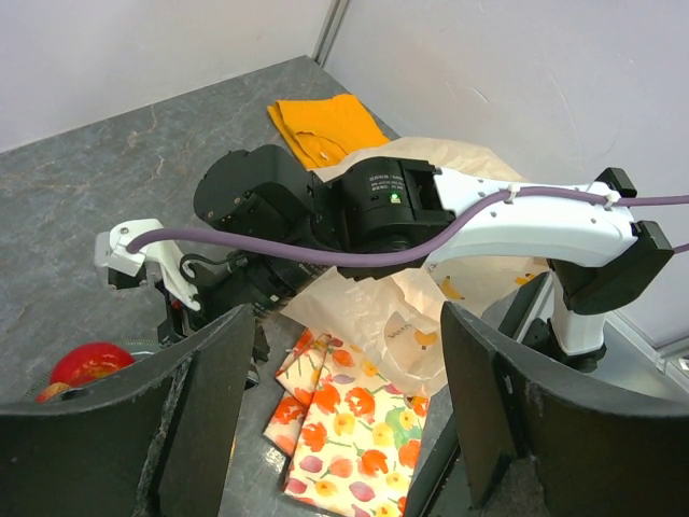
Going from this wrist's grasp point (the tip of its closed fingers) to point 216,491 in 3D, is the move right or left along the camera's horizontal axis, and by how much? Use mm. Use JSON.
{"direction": "left", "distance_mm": 33}

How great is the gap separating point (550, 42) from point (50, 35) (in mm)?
762

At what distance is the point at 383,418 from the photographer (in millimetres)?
543

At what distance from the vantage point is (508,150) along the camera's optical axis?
2.872 ft

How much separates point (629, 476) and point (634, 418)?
1.1 centimetres

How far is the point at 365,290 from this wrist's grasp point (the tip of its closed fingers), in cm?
31.0

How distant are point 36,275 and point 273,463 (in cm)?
36.2

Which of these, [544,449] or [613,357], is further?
[613,357]

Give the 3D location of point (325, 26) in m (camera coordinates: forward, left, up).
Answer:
(0.947, 0.057, 0.528)

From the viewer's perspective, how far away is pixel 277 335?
581 mm

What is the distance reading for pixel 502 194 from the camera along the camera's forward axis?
1.065ft

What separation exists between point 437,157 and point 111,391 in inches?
20.54

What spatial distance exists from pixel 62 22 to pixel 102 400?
0.626m

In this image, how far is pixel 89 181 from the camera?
592 mm

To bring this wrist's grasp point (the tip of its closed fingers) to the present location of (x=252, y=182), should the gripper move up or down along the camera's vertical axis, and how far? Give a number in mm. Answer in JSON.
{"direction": "up", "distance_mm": 67}

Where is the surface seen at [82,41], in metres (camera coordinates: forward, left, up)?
(0.547, 0.352, 0.286)

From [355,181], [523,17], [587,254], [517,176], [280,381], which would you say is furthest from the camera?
[523,17]

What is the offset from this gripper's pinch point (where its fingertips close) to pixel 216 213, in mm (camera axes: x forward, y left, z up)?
(117, 83, 48)

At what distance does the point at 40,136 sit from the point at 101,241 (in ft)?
1.445

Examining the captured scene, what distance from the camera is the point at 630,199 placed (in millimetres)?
366

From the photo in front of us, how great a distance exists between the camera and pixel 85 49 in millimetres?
557

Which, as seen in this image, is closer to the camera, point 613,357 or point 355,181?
point 355,181

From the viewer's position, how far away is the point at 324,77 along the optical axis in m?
0.961

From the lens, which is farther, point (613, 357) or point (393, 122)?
point (393, 122)

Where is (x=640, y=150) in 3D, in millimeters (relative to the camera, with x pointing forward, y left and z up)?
(743, -515, 196)

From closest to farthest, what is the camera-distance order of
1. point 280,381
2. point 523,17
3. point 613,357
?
point 280,381
point 523,17
point 613,357

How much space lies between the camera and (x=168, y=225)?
1.985 feet
